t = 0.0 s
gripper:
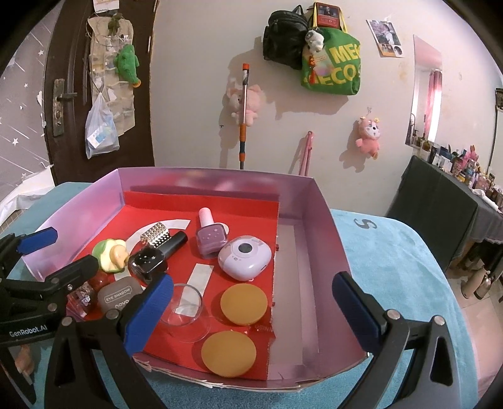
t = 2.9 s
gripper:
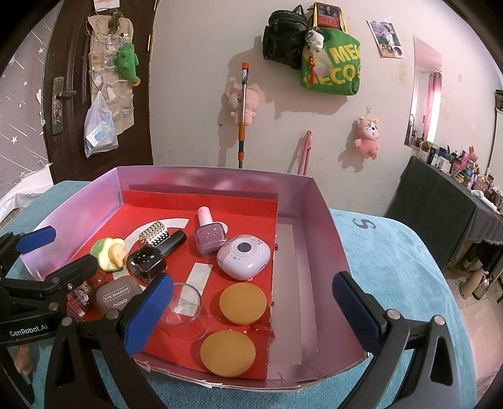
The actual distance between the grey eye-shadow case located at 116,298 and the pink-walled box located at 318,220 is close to 21.4 cm.
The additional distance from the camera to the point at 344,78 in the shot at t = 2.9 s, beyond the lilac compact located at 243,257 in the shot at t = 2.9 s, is 51.6 cm.
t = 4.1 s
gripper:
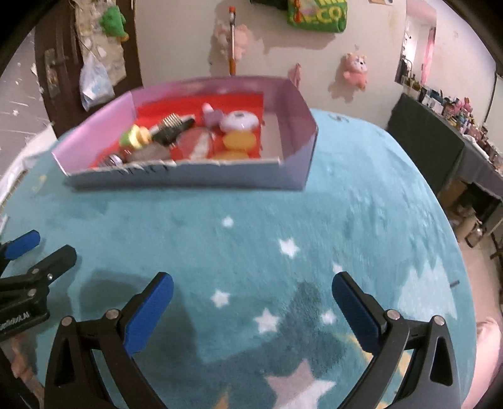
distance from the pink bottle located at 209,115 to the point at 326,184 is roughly 19.6 cm
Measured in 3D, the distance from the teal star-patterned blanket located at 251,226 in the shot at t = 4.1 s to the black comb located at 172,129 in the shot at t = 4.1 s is 18.4 cm.
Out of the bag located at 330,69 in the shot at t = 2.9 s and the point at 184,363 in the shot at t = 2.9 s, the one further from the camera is the bag located at 330,69 in the shot at t = 2.9 s.
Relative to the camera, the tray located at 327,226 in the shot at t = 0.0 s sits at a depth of 16.9 cm.
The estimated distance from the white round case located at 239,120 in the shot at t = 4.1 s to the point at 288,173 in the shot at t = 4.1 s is 12.1 cm.
